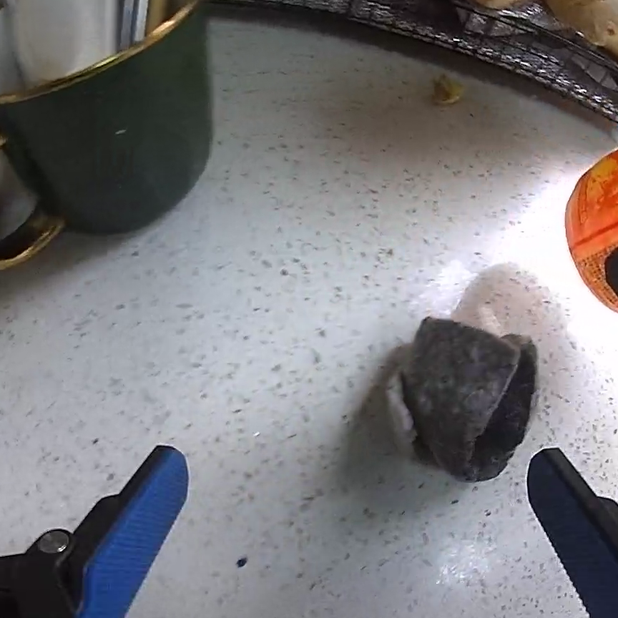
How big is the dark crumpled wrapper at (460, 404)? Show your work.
Real size: about 5.1 cm
Edge pixels: (446, 472), (478, 327)
Size in the image = sqrt((478 - 446)^2 + (472 - 327)^2) = 148 px
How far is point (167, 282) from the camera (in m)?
0.173
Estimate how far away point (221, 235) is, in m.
0.183
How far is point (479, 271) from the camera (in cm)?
20.1
